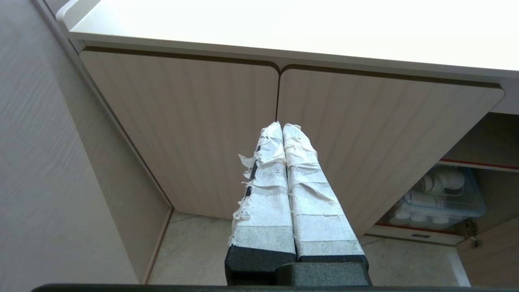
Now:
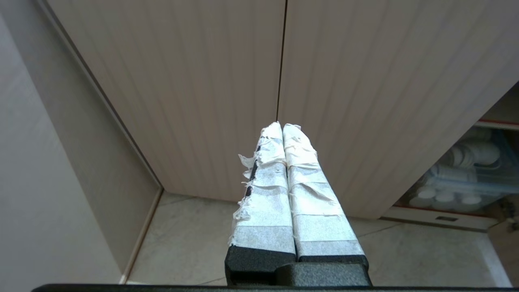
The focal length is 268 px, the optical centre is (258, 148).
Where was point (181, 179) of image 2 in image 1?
[191, 201]
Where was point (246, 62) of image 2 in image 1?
[248, 126]
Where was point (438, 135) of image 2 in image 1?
[402, 177]
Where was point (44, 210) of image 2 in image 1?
[87, 238]
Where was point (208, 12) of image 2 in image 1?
[220, 96]
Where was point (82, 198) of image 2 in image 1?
[113, 225]
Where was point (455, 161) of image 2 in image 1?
[426, 187]
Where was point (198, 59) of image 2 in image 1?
[211, 123]
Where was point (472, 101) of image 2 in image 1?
[424, 156]
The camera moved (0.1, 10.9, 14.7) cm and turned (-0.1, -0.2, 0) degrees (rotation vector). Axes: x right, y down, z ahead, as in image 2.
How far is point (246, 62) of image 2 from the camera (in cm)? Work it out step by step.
In image 1: (248, 126)
Lens distortion: small
Corrected for the turn = (248, 126) rotated by (0.1, 0.2, 0) degrees = (249, 126)
Shift in y = 126 - 62 = 64 px
Pixels from centre = 126 - 148 = -22 px
Depth = (focal length × move down - pixels from centre × move ahead) / shift = (268 × 10.9 - (-22) × 14.7) / 64 = (2921.2 - (-323.4)) / 64 = 3244.6 / 64 = 50.7 cm
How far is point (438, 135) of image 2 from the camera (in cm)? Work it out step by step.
In image 1: (402, 177)
Lens distortion: small
Corrected for the turn = (402, 177) rotated by (0.1, 0.2, 0) degrees = (403, 177)
Shift in y = 177 - 135 = 42 px
Pixels from centre = 177 - 148 = 29 px
Depth = (focal length × move down - pixels from centre × move ahead) / shift = (268 × 10.9 - 29 × 14.7) / 42 = (2921.2 - 426.3) / 42 = 2494.9 / 42 = 59.4 cm
